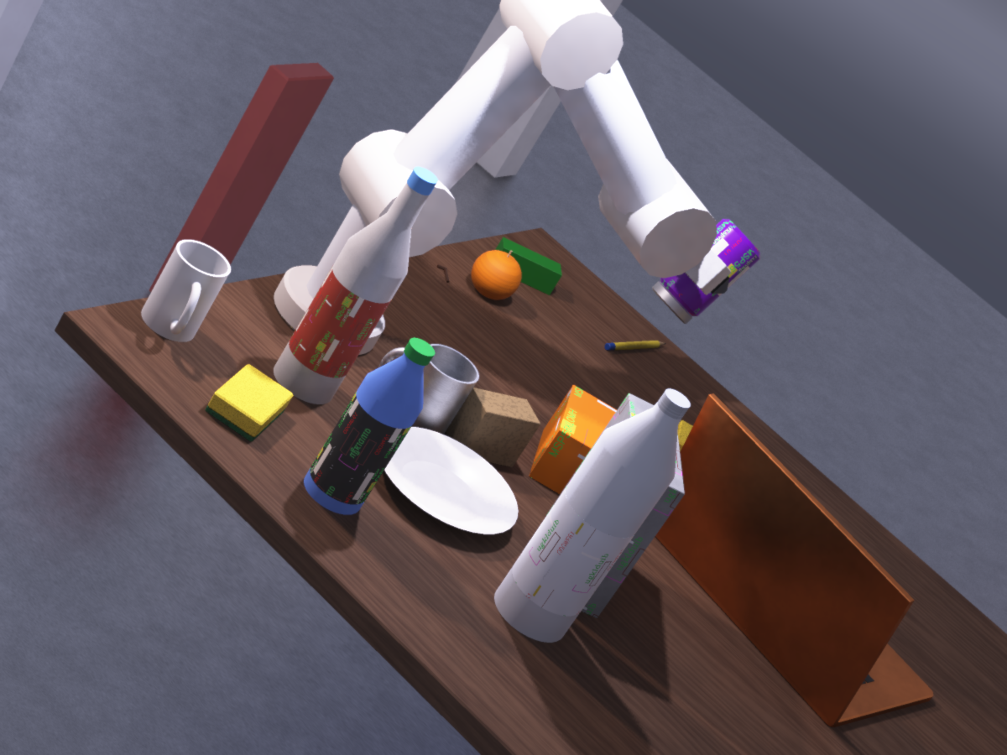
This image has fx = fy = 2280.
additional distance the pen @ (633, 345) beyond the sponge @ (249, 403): 0.7 m
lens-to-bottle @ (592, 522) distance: 2.4 m
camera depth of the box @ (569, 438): 2.7 m
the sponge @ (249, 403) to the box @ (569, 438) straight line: 0.4 m
